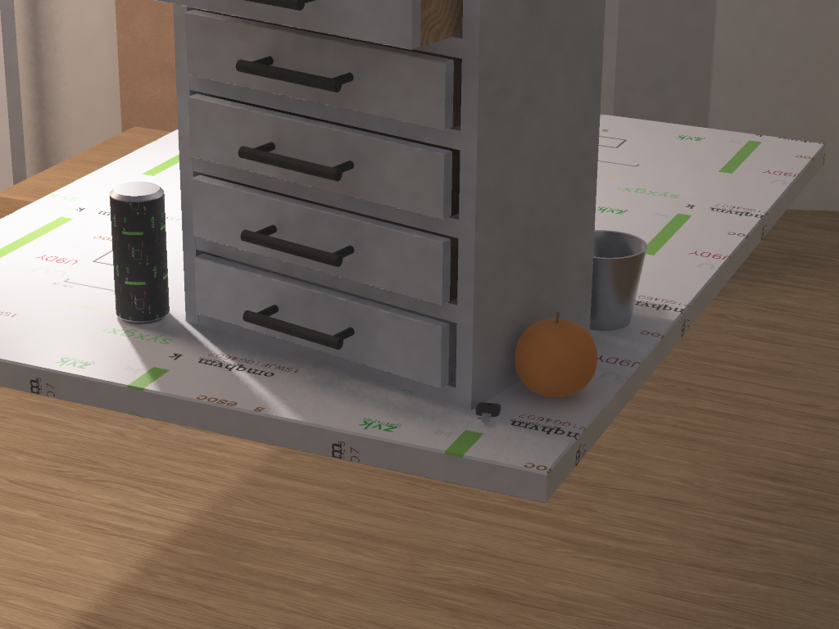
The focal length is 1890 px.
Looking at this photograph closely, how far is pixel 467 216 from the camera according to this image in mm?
1633

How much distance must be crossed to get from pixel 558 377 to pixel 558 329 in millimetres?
44

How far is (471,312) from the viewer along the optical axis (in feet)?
5.457

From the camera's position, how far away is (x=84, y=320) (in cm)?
188.3

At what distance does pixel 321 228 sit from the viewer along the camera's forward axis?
172.2 centimetres

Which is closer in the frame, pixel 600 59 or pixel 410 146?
pixel 410 146

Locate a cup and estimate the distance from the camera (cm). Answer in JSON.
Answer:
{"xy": [615, 278], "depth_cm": 184.1}

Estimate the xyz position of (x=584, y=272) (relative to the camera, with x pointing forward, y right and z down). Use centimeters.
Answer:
(181.2, 15.8, -4.0)

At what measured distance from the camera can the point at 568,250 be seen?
5.826 ft

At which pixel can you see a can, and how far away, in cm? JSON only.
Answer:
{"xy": [139, 252], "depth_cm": 184.2}

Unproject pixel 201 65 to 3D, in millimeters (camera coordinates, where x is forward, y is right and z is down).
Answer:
(1748, -201, -230)

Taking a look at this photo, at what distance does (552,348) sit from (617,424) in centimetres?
149.5

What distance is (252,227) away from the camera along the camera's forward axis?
1.773m

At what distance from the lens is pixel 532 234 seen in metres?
1.715

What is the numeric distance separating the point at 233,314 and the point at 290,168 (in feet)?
0.683

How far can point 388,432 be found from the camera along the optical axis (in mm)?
1654

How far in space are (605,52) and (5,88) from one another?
4.381 feet

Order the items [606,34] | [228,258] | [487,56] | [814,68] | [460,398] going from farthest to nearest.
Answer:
1. [814,68]
2. [606,34]
3. [228,258]
4. [460,398]
5. [487,56]

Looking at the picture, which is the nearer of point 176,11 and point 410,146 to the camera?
point 410,146
